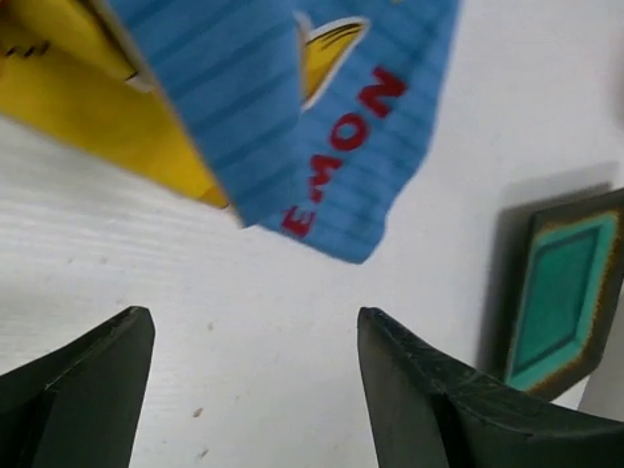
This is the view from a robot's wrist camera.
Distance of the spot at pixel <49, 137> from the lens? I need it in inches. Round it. 7
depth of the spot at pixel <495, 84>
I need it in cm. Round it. 35
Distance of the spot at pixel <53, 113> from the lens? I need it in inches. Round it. 7
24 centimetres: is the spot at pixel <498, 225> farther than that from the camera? Yes
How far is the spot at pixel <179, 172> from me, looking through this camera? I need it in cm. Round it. 21
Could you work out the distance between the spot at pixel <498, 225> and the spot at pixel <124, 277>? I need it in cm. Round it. 29
